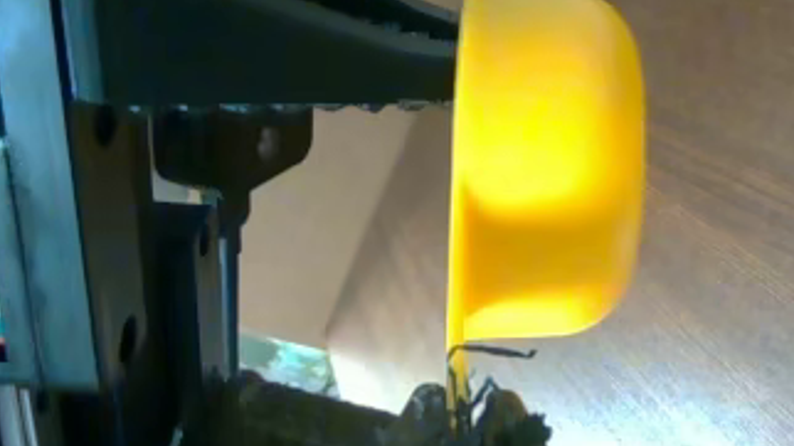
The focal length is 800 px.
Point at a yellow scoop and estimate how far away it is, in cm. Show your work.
Pixel: (546, 149)
Endpoints: (451, 179), (641, 185)
Size in pixels = sqrt((641 - 451)^2 + (185 - 179)^2) = 190 px
Physical size ≈ 2.4 cm
Depth = focal length * physical size / size in pixels = 800 * 2.4 / 190 = 10.1 cm
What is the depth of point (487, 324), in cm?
10.0
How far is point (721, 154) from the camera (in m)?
0.45
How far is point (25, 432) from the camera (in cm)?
13.2
